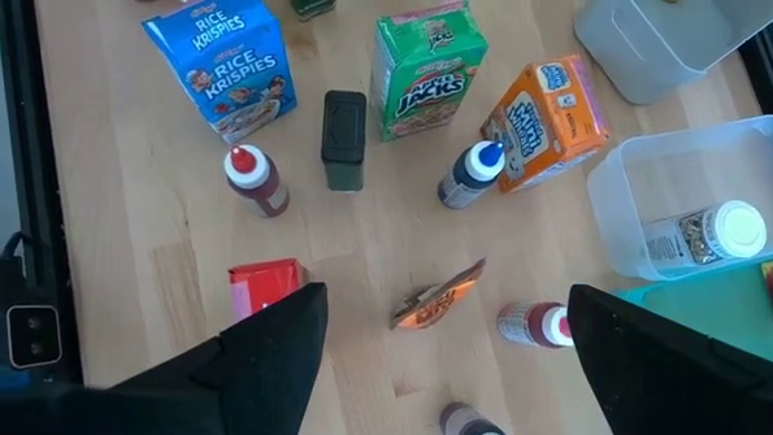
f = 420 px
Q: To place a cup beside the white-lidded jar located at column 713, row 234 on the side away from the white lid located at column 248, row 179, should it go right or left of the white-lidded jar in the image?
A: Right
Q: To swap the white-lidded jar and the white lid, which way should someone at the camera slide the white-lidded jar, right or left?
A: Left
